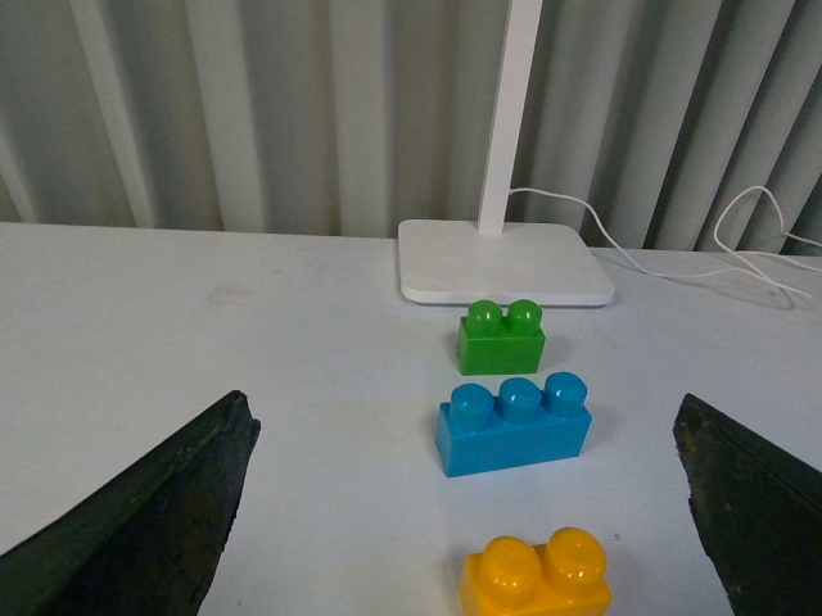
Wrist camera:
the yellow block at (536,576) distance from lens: 219 millimetres
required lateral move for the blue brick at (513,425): Right
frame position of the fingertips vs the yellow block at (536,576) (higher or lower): Higher
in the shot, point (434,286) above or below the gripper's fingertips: Above
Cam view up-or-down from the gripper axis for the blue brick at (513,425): Down
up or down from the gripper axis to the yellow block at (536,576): Down
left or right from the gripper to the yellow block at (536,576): Right
